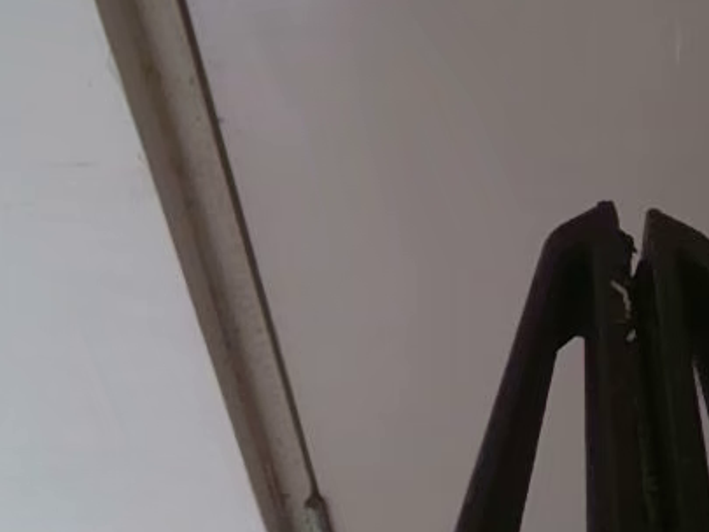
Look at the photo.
Does the camera see point [60, 79] at a greater distance than point [440, 445]? (Y/N) N
What's the z-distance of point [347, 35] from the camera in m? Just the number. 0.620
So which is further, point [667, 23] or point [389, 382]? point [389, 382]
How far is point [0, 223] located from point [352, 65] in m? Just the number. 0.230
